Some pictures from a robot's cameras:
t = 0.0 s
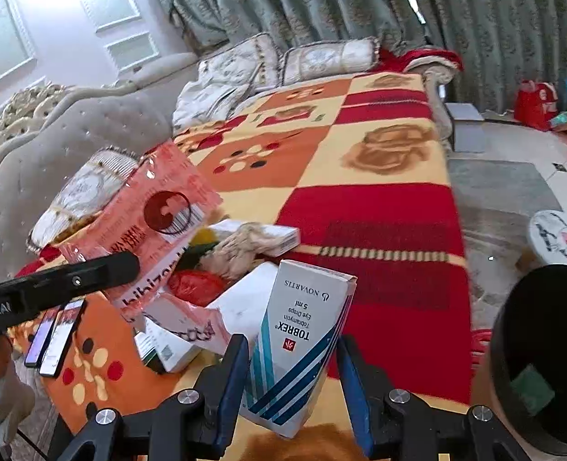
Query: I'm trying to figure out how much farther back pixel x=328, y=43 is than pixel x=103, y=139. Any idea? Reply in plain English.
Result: That's about 0.30 meters.
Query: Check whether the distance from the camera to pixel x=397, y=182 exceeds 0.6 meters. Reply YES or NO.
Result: NO
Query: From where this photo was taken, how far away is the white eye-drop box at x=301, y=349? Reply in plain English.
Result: It's roughly 0.10 meters from the lens.
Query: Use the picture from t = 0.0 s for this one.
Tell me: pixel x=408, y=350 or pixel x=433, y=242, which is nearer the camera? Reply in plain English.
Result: Pixel x=408, y=350 is closer to the camera.
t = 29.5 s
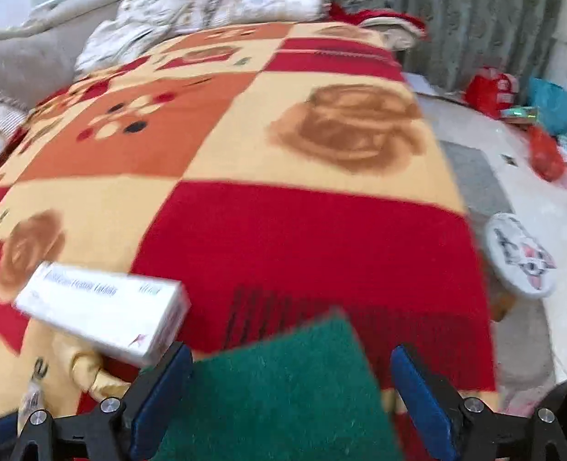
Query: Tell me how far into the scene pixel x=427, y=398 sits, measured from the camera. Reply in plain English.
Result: Its depth is about 0.07 meters.
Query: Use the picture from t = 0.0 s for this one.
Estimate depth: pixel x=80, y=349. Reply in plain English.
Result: Looks like 0.32 meters.
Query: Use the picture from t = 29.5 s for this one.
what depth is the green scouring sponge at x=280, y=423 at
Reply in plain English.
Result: Close to 0.09 meters.
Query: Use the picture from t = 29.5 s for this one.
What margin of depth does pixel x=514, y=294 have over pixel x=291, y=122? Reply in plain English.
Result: by 0.23 meters
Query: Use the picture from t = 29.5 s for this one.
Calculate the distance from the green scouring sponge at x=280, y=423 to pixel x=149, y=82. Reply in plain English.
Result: Approximately 0.53 meters.
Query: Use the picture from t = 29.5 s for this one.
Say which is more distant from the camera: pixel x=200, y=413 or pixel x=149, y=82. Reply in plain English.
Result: Pixel x=149, y=82 is deeper.
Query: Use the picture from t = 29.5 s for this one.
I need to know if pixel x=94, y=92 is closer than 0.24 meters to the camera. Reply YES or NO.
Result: NO
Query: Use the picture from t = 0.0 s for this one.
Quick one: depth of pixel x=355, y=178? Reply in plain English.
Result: Depth: 0.40 meters.
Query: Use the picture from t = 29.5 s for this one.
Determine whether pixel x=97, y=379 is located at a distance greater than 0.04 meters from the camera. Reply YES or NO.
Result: YES
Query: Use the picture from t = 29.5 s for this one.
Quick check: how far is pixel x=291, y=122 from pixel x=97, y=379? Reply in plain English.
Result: I'd say 0.26 meters.
